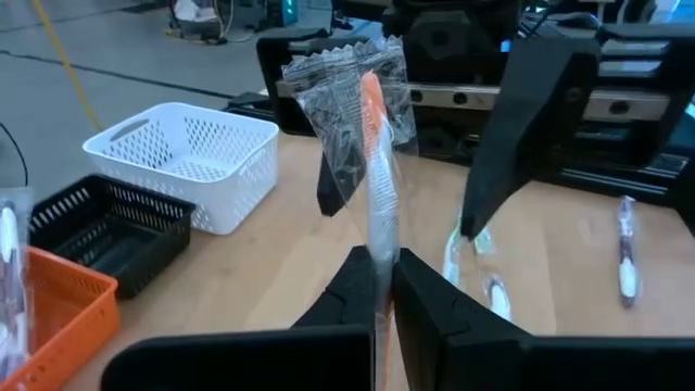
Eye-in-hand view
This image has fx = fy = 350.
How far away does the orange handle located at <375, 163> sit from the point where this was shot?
3.8 inches
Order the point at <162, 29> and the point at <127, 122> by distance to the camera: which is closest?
The point at <127, 122>
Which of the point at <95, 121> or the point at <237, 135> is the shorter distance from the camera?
The point at <237, 135>
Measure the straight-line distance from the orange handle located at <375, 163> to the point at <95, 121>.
114.7 inches
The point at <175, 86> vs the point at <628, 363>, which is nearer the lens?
The point at <628, 363>
